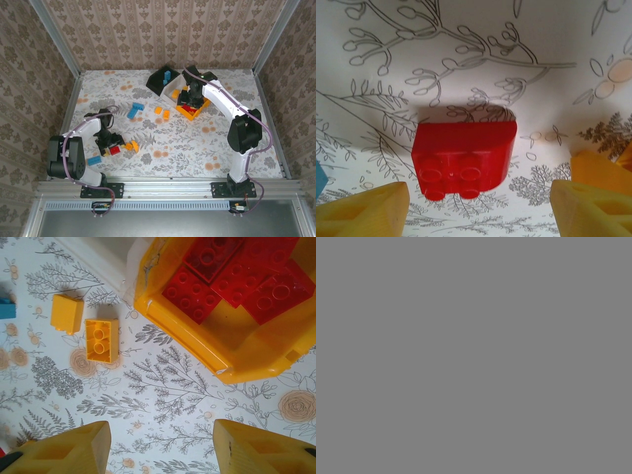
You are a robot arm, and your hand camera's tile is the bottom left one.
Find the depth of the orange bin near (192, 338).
171 millimetres
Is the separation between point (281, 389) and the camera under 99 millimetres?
no
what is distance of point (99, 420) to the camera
276 millimetres
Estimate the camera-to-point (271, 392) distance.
209 millimetres
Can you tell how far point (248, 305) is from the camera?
176 millimetres
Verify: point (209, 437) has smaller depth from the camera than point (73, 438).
no
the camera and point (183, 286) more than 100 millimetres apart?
yes
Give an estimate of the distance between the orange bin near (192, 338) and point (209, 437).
142 millimetres
